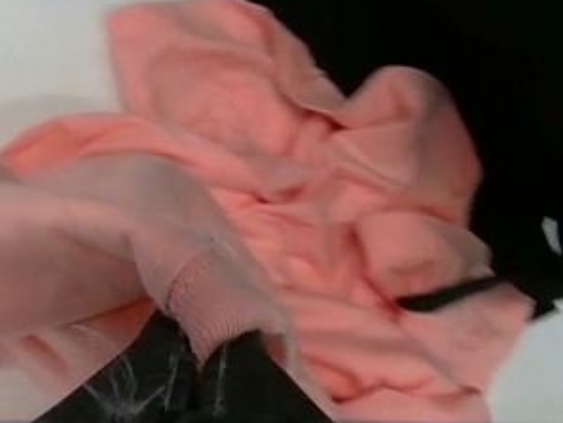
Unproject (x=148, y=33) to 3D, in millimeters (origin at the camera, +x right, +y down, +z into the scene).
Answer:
(-68, -91, 380)

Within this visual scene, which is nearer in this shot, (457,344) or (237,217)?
(237,217)

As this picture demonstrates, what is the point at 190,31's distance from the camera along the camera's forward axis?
38.9cm

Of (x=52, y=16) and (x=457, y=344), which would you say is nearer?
(x=52, y=16)

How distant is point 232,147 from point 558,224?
0.169 m

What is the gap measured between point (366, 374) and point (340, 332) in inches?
0.93

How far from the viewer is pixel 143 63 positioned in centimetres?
37.5

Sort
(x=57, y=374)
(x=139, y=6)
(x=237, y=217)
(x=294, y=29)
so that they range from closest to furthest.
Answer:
(x=57, y=374) < (x=237, y=217) < (x=139, y=6) < (x=294, y=29)

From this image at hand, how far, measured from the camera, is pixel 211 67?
39.8 centimetres

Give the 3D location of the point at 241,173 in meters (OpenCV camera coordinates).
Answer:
(-0.019, -0.018, 0.347)

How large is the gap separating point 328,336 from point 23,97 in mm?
191

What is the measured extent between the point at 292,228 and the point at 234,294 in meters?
0.258

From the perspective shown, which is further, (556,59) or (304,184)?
(304,184)

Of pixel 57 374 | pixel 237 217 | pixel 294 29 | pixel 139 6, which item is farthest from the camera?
pixel 294 29

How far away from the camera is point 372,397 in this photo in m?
0.365

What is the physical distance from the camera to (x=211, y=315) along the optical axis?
0.374ft

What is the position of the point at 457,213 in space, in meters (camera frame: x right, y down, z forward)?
(0.094, 0.001, 0.407)

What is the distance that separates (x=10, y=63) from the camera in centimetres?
36.4

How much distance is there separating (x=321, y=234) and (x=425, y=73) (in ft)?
0.341

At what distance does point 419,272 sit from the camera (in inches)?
15.06

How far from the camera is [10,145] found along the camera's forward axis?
342 mm

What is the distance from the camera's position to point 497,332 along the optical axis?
44.8cm
